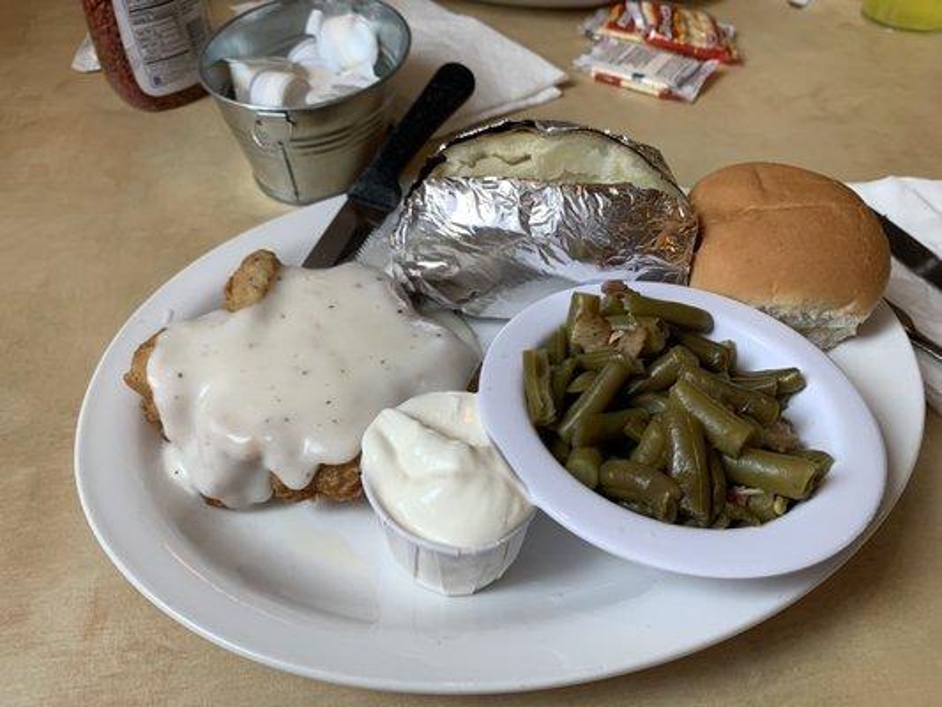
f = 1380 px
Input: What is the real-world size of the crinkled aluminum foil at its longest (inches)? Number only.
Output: 4.5
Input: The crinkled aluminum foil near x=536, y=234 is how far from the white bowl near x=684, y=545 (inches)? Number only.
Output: 5.6
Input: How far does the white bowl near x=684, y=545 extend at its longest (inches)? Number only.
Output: 5.2
